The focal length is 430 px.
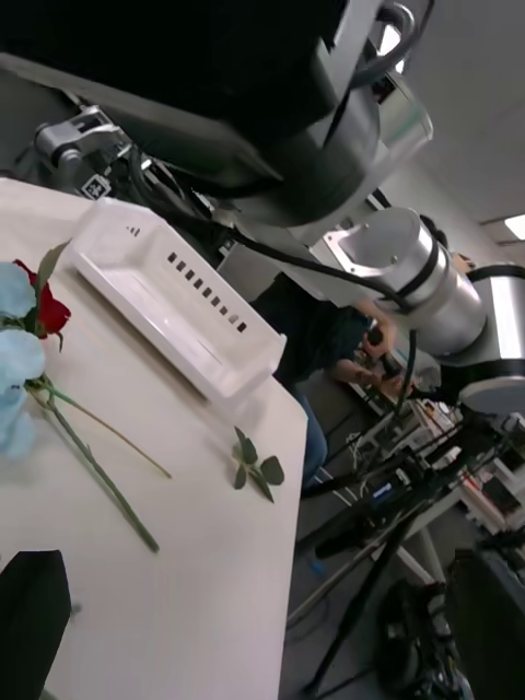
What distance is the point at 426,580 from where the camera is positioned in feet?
8.297

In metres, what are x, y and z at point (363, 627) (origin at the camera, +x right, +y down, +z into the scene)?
(0.485, 1.299, 1.988)

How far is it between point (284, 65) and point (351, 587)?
244.2cm

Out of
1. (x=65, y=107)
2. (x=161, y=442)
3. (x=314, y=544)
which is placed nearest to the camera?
(x=161, y=442)

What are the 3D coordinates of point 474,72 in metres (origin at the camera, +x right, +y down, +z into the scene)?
(1.926, -2.503, 3.816)

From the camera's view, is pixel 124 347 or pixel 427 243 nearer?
pixel 427 243

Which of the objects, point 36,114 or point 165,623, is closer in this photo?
point 165,623

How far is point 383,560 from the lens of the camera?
131.1 cm

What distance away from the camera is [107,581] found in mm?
329

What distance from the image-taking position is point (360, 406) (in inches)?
190.25

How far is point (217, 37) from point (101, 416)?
43.3 cm

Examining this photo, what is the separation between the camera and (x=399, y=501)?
1.140m

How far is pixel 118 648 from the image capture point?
298mm

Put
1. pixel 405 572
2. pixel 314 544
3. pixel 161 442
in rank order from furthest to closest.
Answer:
pixel 405 572
pixel 314 544
pixel 161 442

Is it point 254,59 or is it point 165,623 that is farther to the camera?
point 165,623

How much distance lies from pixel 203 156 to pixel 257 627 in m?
0.432

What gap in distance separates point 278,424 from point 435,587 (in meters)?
1.953

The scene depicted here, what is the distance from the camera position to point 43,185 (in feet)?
6.824

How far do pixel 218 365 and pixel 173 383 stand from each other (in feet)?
0.586

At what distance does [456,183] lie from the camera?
5.021 meters

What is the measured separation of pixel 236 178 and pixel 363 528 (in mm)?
1199

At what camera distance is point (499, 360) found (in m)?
0.324

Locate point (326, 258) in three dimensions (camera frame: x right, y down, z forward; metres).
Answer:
(0.043, -0.060, 0.281)
